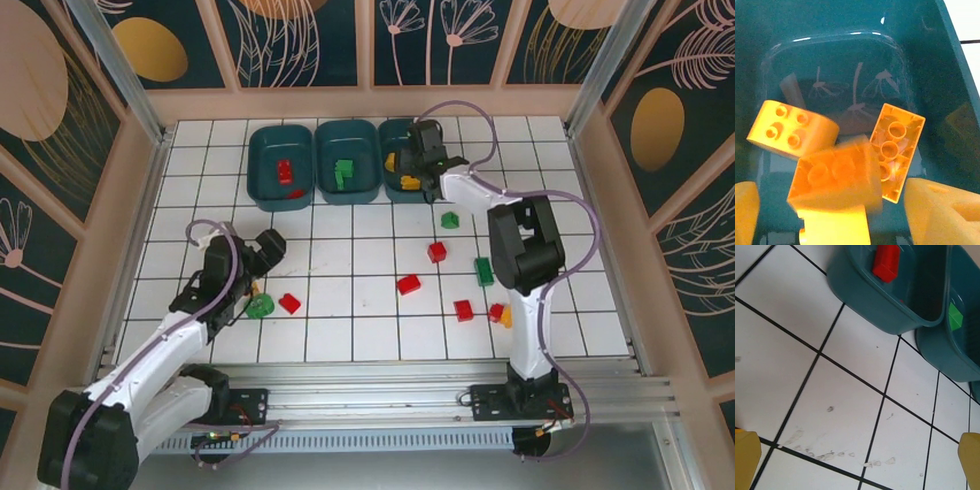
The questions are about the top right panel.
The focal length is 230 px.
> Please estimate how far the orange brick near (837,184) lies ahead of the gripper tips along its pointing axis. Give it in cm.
2.3 cm.
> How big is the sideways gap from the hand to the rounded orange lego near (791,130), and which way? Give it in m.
Left: 0.025 m.
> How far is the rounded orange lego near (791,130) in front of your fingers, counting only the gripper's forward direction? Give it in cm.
6.5 cm.
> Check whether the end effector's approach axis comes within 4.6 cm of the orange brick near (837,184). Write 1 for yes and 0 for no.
1
